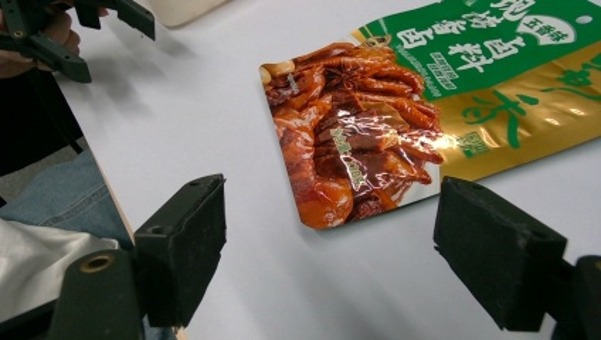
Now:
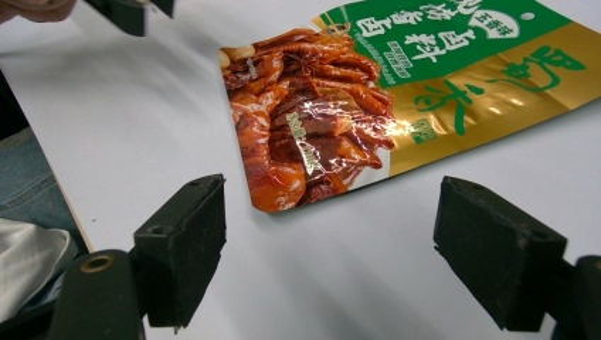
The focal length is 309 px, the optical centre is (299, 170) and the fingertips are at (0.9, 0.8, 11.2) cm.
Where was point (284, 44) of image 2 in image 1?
[324, 58]
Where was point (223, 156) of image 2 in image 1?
[269, 172]
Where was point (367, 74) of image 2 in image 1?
[411, 87]
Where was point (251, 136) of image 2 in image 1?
[295, 152]
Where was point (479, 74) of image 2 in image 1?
[532, 83]
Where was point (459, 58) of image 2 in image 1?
[508, 67]
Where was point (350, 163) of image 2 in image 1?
[398, 178]
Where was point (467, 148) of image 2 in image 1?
[523, 161]
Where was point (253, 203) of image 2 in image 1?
[301, 219]
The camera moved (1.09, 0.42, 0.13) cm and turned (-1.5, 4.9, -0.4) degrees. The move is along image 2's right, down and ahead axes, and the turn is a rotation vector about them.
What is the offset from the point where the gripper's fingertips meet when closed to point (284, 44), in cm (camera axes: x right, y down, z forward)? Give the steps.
In image 1: (324, 58)
Lens distortion: small, but the point shifts too little to triangulate reliably
Depth by eye ≈ 23.3 cm
Right of the camera = (x - centre x) * depth / focal length = (284 - 299) * 23.3 / 309 = -1.1 cm
Down from the camera = (y - centre y) * depth / focal length = (44 - 170) * 23.3 / 309 = -9.5 cm
From the fingertips = (right, down, depth) - fingertips = (-1.1, -9.5, 23.3) - (0.9, 0.8, 11.2) = (-2.0, -10.3, 12.1) cm
Would closing now pinch that exact spot? no
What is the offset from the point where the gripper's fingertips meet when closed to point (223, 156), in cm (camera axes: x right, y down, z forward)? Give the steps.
In image 1: (269, 172)
Lens distortion: small
With the camera's turn undone = (269, 172) rotated by (1.5, -4.9, 0.4) degrees = (242, 164)
Parallax in x = 242 - 223 = 19 px
Pixels from centre = 242 - 299 = -57 px
Depth = (focal length * move right - pixels from centre * move ahead) / parallax = (309 * 1.09 - (-57) * 0.13) / 19 = (336.81 - (-7.41)) / 19 = 344.22 / 19 = 18.1 cm
Right of the camera = (x - centre x) * depth / focal length = (223 - 299) * 18.1 / 309 = -4.5 cm
Down from the camera = (y - centre y) * depth / focal length = (156 - 170) * 18.1 / 309 = -0.8 cm
From the fingertips = (right, down, depth) - fingertips = (-4.5, -0.8, 18.1) - (0.9, 0.8, 11.2) = (-5.4, -1.6, 6.9) cm
Would closing now pinch that exact spot? no
